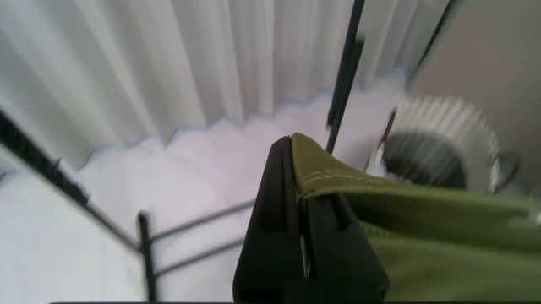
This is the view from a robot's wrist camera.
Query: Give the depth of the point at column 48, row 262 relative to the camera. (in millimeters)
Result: around 1027mm
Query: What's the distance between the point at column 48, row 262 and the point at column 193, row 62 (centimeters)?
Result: around 96.4cm
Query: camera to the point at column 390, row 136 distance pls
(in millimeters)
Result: around 1023mm
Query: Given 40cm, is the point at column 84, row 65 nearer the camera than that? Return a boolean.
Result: false
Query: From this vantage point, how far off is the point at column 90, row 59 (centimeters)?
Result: around 101.1cm
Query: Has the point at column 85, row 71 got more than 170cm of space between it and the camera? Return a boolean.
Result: false
